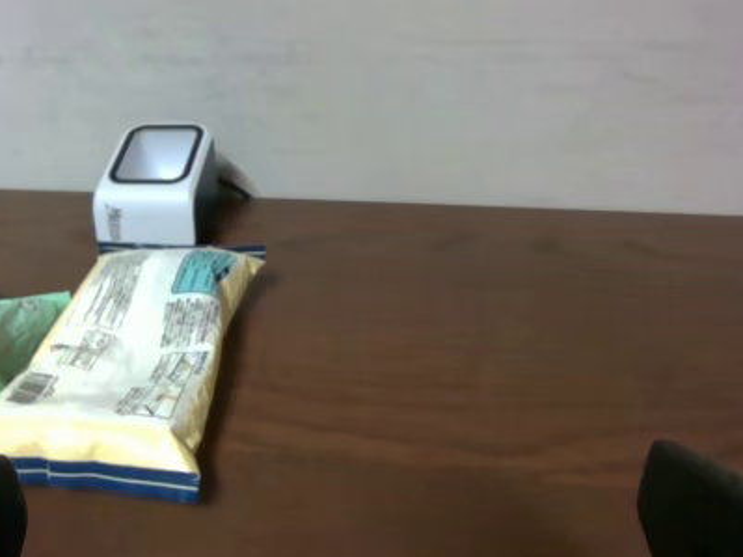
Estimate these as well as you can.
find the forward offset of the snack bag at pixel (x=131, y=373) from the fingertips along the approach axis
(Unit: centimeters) 21.2
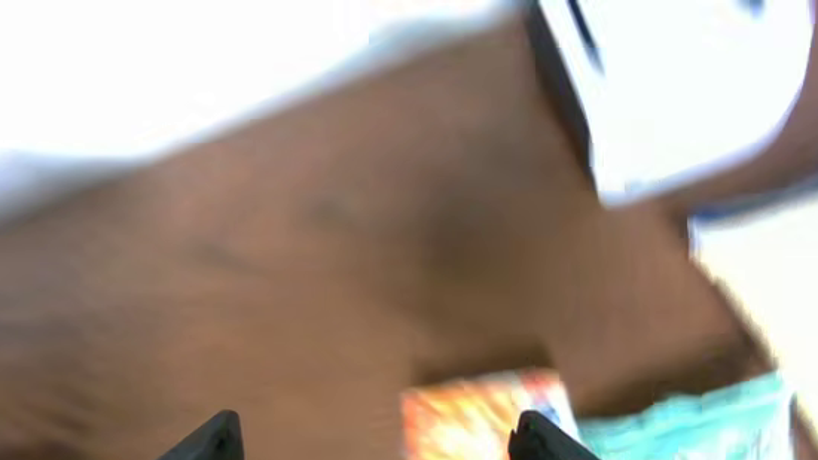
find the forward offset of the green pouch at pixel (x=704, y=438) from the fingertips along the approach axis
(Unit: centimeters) 7.5
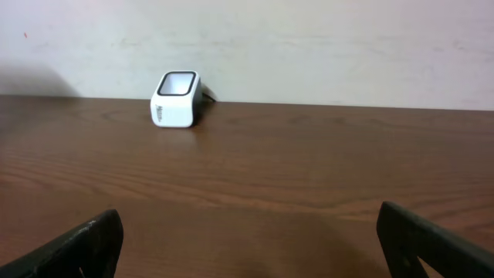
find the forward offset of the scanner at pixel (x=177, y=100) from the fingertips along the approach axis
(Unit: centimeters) 40.5
